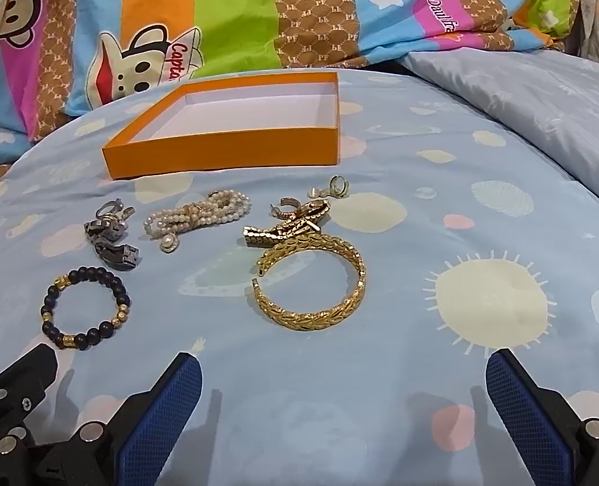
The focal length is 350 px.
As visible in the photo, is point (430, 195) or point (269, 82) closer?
point (430, 195)

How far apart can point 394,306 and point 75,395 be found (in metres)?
0.163

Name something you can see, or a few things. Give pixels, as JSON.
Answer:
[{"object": "gold bangle", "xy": [312, 283]}]

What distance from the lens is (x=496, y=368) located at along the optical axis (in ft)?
0.312

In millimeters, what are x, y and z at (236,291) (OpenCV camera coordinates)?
(-32, 25, 177)

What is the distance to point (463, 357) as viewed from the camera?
0.448 feet

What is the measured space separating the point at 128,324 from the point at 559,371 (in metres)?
0.213

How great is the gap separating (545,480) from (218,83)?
1.606 ft

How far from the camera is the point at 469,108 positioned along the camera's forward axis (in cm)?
38.7

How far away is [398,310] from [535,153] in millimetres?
254

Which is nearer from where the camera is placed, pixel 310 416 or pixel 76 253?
pixel 310 416

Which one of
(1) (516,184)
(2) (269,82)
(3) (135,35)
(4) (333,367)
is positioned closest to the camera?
(4) (333,367)

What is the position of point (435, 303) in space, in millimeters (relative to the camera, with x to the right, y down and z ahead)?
(66, 29, 160)

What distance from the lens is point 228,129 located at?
0.353 m

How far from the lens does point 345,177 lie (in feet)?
0.833

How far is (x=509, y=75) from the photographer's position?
41.3 cm

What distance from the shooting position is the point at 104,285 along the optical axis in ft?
0.624

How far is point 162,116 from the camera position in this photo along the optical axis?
1.245 feet
